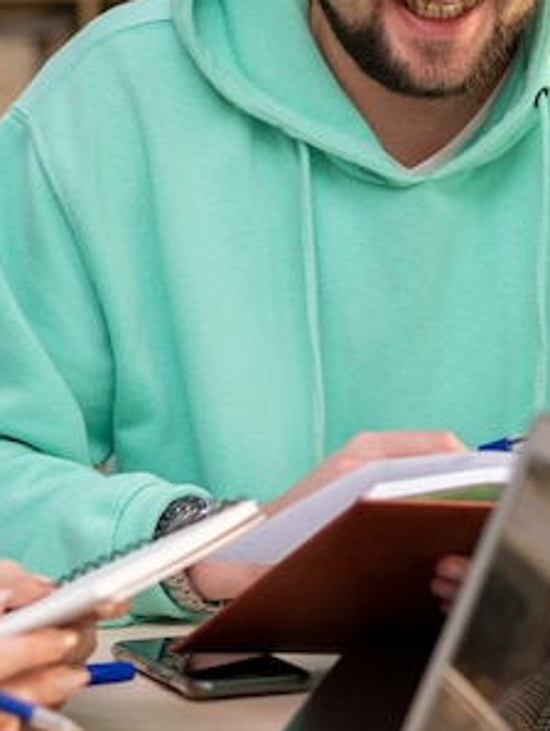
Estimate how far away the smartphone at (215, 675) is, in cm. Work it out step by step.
Opposite edges: (113, 654), (311, 687)
Real size parallel to the image plane: about 11.5 cm
Apparent size = sqrt((311 - 113)^2 + (687 - 654)^2) = 201 px
Focal length: about 2170 px
Depth = focal length * real size / apparent size = 2170 * 11.5 / 201 = 124.2 cm
